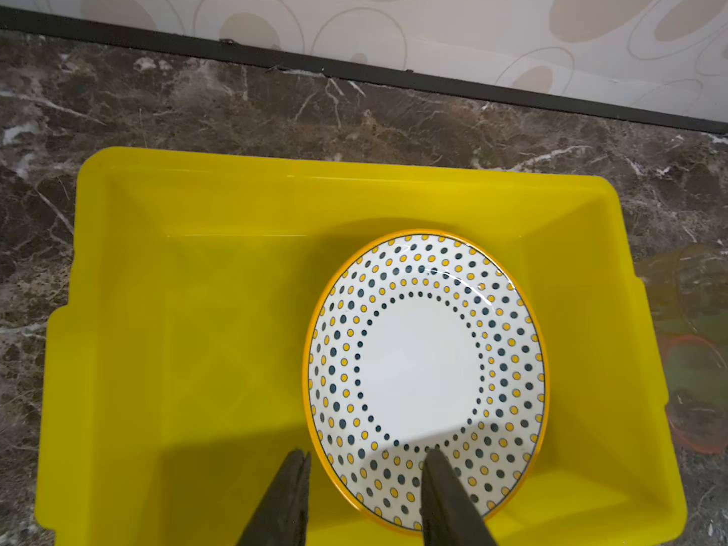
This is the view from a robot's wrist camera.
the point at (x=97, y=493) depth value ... 15 cm
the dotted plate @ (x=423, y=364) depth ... 27 cm
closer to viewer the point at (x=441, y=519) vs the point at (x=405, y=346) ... the point at (x=441, y=519)
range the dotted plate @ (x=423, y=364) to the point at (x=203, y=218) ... 20 cm
